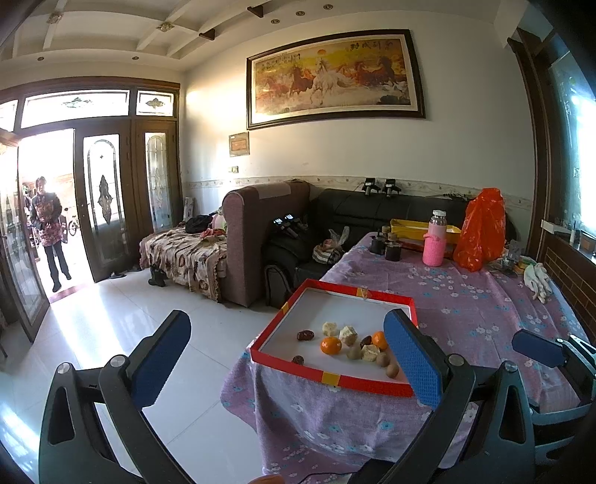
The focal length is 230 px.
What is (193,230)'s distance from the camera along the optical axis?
2.56 m

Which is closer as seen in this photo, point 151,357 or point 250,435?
point 151,357

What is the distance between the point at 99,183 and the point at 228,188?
1752mm

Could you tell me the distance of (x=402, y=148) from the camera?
174.3 cm

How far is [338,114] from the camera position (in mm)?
1918

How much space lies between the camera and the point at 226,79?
2.42 m

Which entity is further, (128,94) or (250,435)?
(128,94)

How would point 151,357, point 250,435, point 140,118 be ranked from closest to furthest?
point 151,357, point 250,435, point 140,118

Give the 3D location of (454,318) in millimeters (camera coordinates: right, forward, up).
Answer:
(386, 403, -171)

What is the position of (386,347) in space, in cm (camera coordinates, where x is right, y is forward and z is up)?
(16.7, 33.2, -17.3)

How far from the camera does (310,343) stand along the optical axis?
37.2cm

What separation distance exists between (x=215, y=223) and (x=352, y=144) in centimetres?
171.0

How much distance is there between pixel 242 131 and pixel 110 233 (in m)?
2.14

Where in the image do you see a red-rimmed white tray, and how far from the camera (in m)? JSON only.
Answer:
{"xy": [332, 377], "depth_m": 0.278}

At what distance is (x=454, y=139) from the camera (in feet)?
4.79

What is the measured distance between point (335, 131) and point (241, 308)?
1.83 m

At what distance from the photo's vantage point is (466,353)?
0.967 ft

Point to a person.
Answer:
(48, 231)

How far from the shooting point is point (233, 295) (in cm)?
178.0
